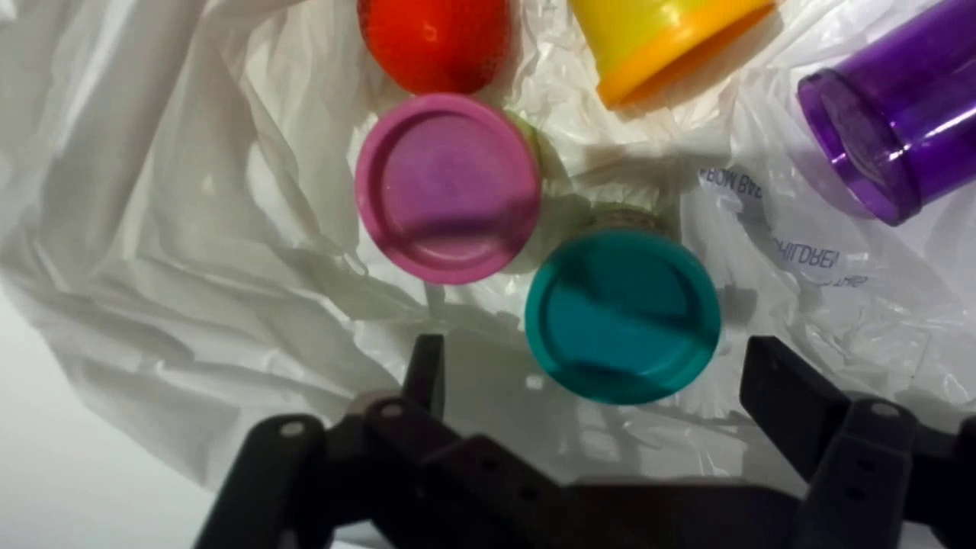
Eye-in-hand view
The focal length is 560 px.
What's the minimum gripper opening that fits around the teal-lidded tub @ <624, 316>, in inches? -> 2.0 in, roughly.
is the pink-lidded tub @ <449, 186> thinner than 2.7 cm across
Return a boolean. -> false
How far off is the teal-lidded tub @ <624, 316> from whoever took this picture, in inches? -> 6.0 in, roughly.
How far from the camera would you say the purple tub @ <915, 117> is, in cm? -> Estimated at 12.9 cm.
